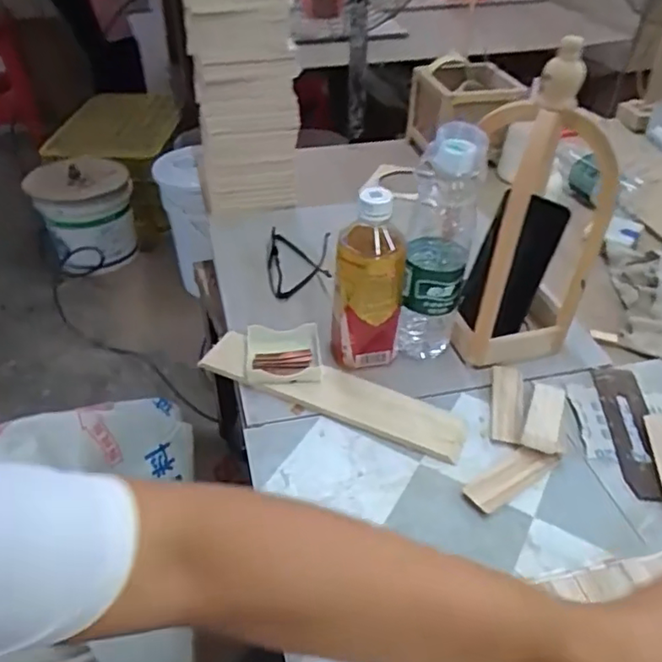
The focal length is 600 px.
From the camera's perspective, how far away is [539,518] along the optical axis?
50.3 centimetres

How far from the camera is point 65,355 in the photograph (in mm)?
1632

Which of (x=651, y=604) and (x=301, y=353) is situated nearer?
(x=651, y=604)

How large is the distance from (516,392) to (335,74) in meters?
1.211

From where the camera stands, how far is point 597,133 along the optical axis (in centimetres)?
52.8

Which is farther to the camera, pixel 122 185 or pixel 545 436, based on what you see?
pixel 122 185

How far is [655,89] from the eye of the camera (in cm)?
116.5

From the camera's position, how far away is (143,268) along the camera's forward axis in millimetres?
1885

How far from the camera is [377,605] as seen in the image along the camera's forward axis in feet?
1.060

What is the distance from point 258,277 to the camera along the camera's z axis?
80.4cm

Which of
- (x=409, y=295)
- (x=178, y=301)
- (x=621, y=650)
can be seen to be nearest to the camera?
(x=621, y=650)

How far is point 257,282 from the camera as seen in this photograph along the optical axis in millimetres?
807

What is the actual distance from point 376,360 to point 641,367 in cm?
29.2

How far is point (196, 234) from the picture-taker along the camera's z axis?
1624mm

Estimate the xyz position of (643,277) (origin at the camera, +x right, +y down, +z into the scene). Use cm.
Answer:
(38.2, -6.6, 73.7)

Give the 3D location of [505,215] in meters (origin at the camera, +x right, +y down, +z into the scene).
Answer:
(0.156, -0.103, 0.540)

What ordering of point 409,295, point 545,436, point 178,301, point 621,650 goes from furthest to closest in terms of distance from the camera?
point 178,301 → point 409,295 → point 545,436 → point 621,650

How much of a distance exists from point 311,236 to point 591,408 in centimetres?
40.2

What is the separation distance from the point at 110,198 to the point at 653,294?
1.547 metres

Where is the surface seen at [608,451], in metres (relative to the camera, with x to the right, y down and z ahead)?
(0.258, 0.112, 0.560)

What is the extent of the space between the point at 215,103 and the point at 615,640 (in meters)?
0.705

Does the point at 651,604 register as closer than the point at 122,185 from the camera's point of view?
Yes

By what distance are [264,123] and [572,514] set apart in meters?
0.593
